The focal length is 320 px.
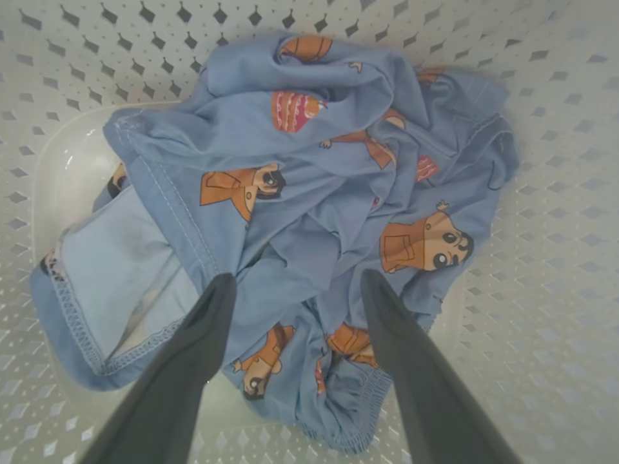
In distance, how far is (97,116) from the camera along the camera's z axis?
140 mm

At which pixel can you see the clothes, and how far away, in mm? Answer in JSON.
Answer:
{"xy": [313, 194], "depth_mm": 126}

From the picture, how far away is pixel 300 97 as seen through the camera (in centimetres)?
11.6

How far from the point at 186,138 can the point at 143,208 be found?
0.04m

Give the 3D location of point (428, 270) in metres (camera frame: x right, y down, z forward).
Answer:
(0.056, 0.018, 0.149)

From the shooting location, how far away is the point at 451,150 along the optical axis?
0.474 ft

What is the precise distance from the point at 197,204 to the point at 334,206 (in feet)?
0.18

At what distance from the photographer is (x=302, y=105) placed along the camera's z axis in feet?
0.38

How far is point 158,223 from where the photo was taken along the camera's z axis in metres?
0.12

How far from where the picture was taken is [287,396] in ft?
0.48

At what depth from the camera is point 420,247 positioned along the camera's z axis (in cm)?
14.6

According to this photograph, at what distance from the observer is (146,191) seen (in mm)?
123

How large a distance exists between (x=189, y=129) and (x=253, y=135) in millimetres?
24

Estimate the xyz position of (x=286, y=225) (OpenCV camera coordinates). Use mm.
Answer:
(-9, -3, 128)

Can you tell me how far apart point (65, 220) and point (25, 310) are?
44 millimetres
